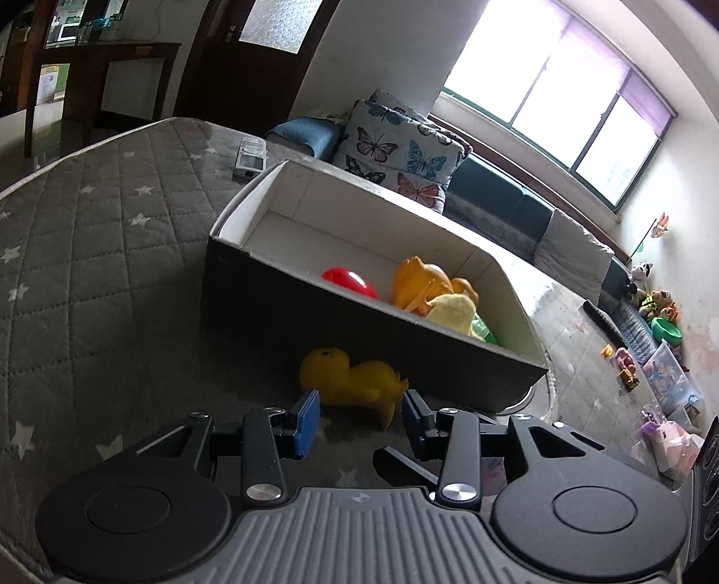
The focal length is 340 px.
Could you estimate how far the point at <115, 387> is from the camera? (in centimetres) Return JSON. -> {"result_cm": 16}
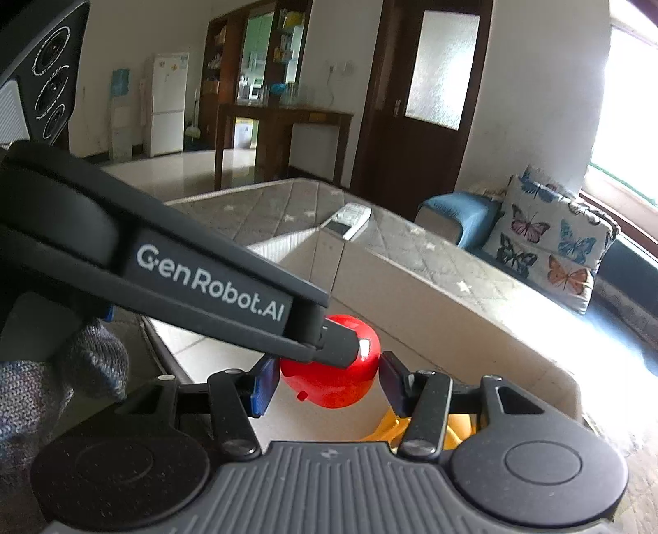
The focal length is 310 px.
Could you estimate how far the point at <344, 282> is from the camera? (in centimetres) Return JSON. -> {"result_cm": 30}
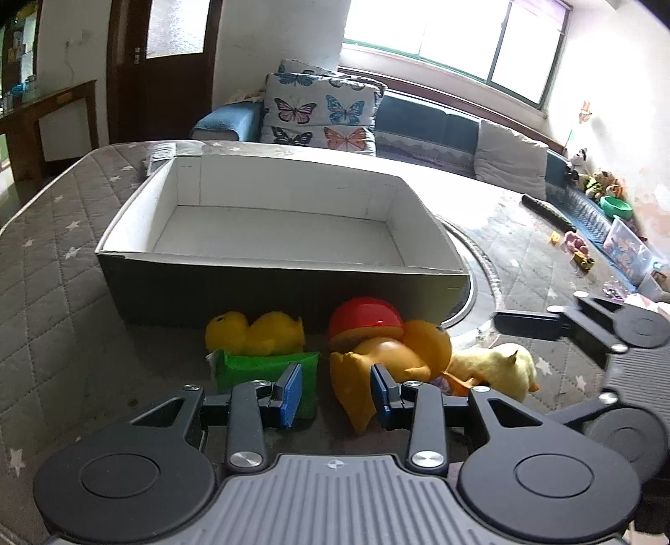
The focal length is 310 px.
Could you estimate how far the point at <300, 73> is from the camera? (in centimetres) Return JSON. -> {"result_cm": 140}
